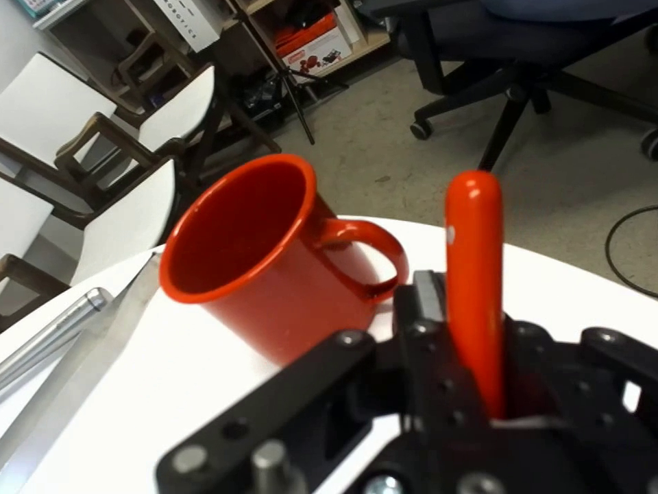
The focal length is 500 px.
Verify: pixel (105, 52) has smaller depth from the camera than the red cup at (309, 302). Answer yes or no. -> no
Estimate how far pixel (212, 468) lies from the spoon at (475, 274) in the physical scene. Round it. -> roughly 7 centimetres
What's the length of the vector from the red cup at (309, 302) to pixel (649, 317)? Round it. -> roughly 14 centimetres
